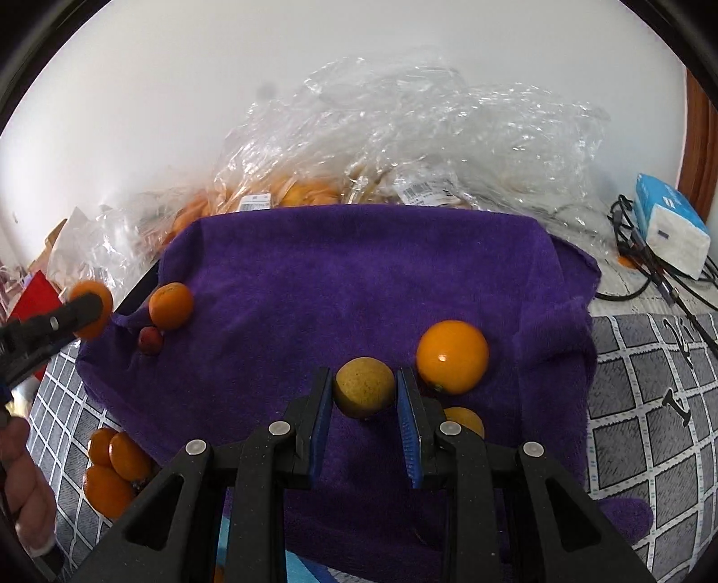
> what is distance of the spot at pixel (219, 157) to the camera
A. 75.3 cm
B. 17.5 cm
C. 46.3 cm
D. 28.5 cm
D.
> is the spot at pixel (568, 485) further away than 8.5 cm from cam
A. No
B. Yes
A.
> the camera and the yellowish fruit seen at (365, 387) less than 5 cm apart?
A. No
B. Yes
A.
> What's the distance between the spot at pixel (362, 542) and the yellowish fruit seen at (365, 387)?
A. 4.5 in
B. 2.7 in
B.
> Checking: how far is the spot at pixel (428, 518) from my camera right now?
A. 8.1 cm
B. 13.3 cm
A.
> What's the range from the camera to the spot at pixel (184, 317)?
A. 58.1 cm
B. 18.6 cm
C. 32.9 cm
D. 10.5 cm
B.
